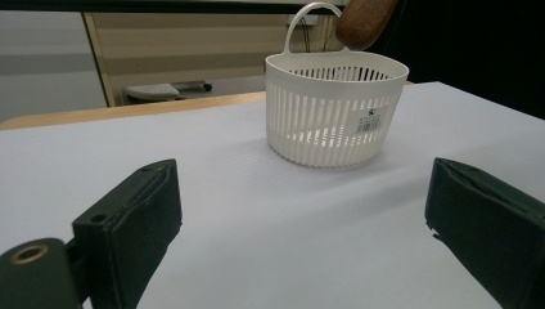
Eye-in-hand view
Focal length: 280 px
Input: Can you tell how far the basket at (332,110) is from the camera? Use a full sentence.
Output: Along the camera's viewing axis, the basket at (332,110) is 10.5 in out.
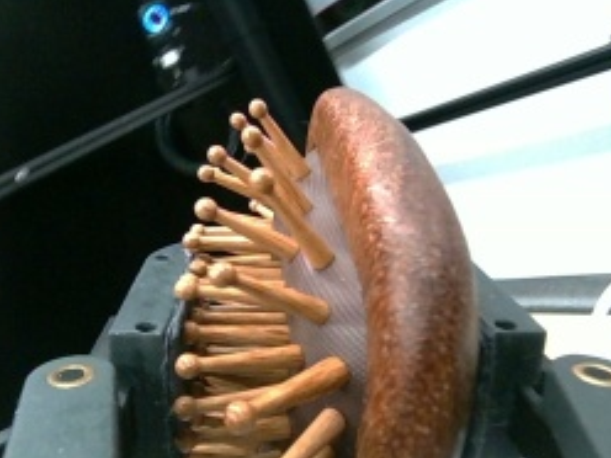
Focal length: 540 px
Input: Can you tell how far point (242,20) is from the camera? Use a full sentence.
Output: Along the camera's viewing axis, point (242,20) is 56.1 in out.
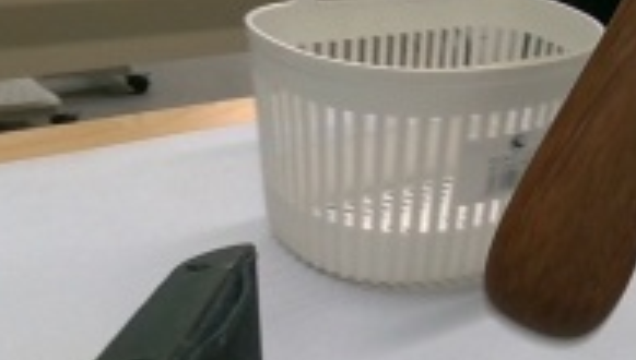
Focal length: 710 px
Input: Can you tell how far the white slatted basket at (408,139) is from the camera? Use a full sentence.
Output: Along the camera's viewing axis, the white slatted basket at (408,139) is 10.7 in out.
